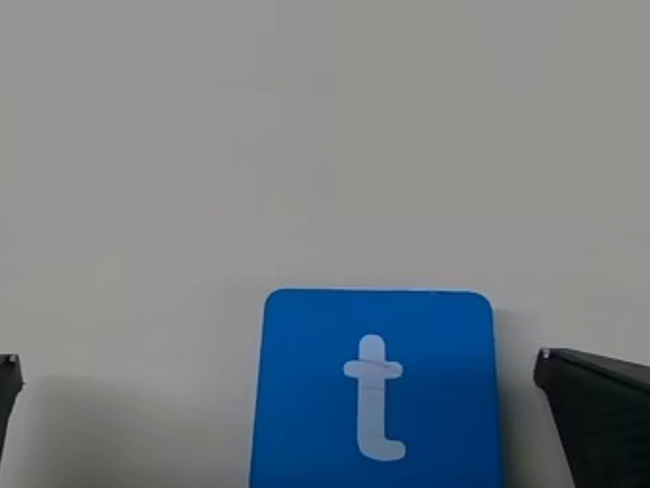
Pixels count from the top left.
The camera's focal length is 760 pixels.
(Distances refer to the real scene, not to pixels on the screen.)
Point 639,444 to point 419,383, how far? 2.9 cm
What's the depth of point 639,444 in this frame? 8.4 cm
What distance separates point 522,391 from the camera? 11.6 cm
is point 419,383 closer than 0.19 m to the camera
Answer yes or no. yes
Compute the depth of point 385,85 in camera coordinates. 15.1 cm
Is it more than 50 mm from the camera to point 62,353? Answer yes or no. yes
